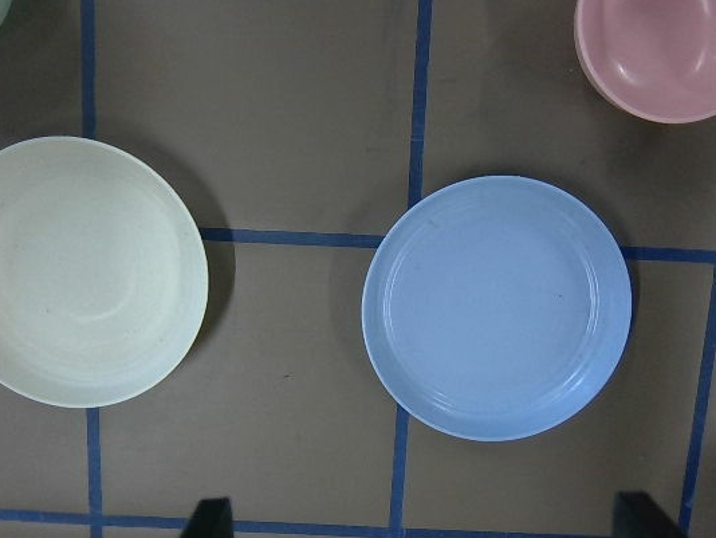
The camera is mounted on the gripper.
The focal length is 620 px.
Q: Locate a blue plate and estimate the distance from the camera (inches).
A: 498,305, 18.9 in
